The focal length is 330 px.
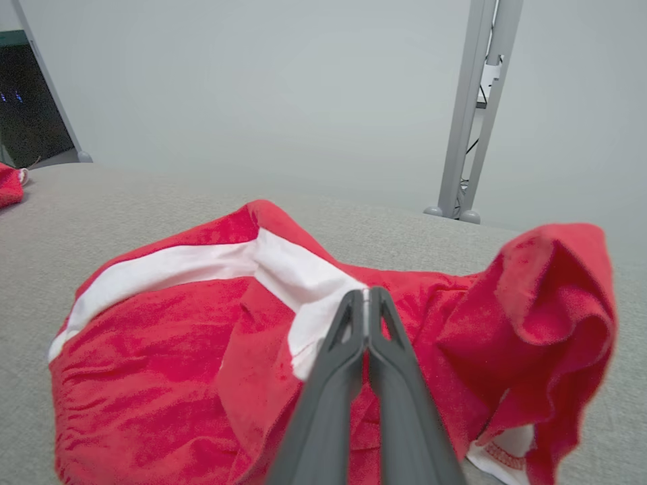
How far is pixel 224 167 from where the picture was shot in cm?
81.1

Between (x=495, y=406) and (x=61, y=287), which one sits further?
(x=61, y=287)

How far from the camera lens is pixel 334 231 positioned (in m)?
0.33

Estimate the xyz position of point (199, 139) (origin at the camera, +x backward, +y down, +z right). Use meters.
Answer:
(-0.803, -0.230, -0.278)

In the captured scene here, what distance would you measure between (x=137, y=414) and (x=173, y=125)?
790 mm

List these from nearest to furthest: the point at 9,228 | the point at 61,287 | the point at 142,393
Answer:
the point at 142,393, the point at 61,287, the point at 9,228

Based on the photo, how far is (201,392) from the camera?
0.504 feet

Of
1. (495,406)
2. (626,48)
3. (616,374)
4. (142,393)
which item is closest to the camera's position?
(495,406)

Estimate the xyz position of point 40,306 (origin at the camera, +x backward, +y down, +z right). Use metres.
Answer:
(-0.251, 0.046, -0.201)

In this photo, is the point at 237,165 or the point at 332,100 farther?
the point at 237,165

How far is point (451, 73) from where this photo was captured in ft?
1.75

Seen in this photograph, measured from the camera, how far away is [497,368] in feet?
0.39

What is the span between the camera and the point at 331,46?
59.1cm

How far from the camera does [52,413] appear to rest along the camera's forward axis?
18.0cm

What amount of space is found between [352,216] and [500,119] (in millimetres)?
361

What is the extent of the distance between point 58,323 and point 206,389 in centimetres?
14.8

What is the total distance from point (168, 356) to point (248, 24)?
2.112 feet

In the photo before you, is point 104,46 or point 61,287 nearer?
point 61,287

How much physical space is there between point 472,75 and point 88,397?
1.994ft

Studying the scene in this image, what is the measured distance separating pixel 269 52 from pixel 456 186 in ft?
1.38

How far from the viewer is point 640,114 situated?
1.464 ft

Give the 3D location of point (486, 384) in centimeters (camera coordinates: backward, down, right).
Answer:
(-12.7, 5.9, 6.7)

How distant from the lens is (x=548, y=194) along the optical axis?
1.816ft
